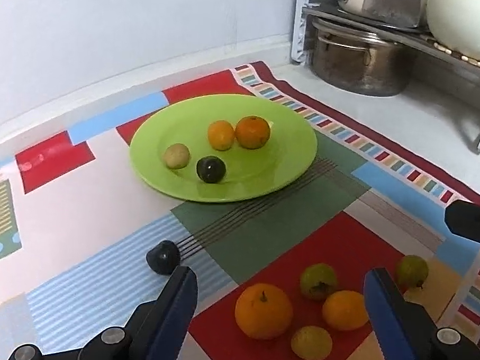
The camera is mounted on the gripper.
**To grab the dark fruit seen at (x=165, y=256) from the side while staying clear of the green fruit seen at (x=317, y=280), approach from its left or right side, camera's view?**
Left

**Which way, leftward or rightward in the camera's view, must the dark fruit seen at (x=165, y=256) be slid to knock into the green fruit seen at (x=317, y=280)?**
Rightward

